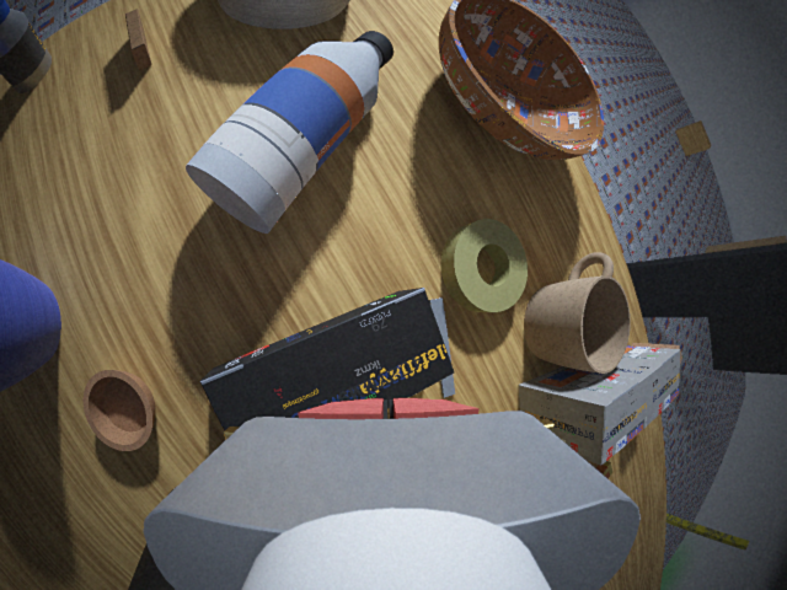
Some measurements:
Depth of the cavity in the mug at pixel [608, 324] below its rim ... 58 millimeters
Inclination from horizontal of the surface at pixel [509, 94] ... 0 deg
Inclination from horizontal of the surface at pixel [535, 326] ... 84 deg
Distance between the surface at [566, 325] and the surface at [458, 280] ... 89 millimeters
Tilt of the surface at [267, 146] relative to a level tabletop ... 14 deg
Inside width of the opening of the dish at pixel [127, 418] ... 44 millimeters
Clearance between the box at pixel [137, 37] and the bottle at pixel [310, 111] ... 113 millimeters
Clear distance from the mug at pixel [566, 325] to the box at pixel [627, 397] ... 7 millimeters
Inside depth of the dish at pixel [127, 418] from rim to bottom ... 15 millimeters
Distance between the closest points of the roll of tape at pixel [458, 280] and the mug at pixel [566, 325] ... 22 millimeters
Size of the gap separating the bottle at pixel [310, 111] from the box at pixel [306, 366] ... 61 millimeters
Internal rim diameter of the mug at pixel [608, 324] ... 74 millimeters
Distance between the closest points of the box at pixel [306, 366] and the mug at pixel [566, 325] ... 95 millimeters
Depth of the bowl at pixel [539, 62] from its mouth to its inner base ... 62 millimeters
